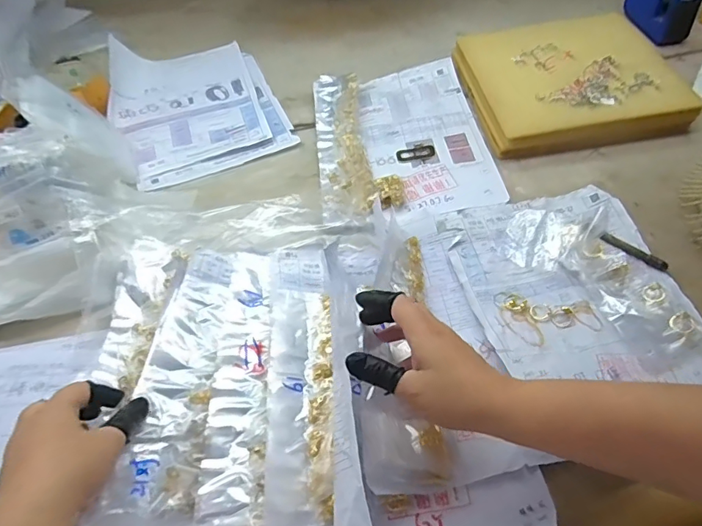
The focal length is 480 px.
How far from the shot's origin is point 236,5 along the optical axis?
0.994m

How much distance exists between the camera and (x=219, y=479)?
1.220 feet

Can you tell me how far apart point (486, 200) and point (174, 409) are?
1.254 feet

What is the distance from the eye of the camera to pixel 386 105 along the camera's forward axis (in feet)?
2.291

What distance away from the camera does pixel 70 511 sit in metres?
0.301

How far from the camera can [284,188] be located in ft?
1.998

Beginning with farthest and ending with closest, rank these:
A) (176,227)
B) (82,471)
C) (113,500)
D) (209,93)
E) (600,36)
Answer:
(209,93) → (600,36) → (176,227) → (113,500) → (82,471)

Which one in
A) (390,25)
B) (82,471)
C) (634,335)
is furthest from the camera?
(390,25)

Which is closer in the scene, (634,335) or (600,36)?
(634,335)

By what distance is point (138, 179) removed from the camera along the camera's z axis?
65.3cm

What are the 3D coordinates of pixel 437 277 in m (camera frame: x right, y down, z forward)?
(0.091, 0.017, 0.480)

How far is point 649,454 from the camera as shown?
0.252 meters

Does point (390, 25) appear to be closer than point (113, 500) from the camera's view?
No

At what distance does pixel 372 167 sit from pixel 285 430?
355mm

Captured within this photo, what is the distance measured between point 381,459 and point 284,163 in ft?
1.407

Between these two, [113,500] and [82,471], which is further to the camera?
[113,500]

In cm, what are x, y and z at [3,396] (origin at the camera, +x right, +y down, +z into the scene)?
(-30.7, 12.3, 46.7)

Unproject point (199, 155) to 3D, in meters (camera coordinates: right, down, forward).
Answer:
(-0.193, -0.138, 0.675)

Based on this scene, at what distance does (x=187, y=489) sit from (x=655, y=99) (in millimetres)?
653

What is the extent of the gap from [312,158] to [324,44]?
32.1 centimetres

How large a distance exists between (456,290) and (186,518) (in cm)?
29.9

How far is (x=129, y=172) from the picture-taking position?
64.4cm

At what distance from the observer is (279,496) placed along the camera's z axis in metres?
0.348
